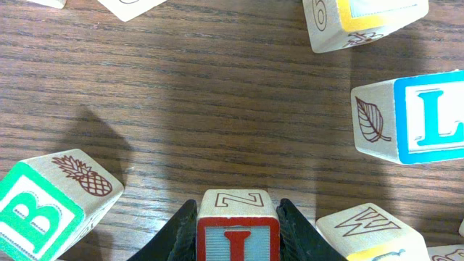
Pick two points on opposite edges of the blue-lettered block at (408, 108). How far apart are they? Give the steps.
Actual size ≈ 2.9 cm
Opposite edges: (406, 77), (414, 163)
Size in the image = √((414 - 406)² + (163 - 77)²) = 86 px
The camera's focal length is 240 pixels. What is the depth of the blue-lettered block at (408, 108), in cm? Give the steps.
Depth = focal length × actual size / size in the image = 240 × 2.9 / 86 = 8.1 cm
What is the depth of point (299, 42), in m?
0.107
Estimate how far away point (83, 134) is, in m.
0.109
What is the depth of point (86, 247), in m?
0.113
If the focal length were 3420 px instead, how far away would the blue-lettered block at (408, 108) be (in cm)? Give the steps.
Depth = focal length × actual size / size in the image = 3420 × 2.9 / 86 = 115.3 cm
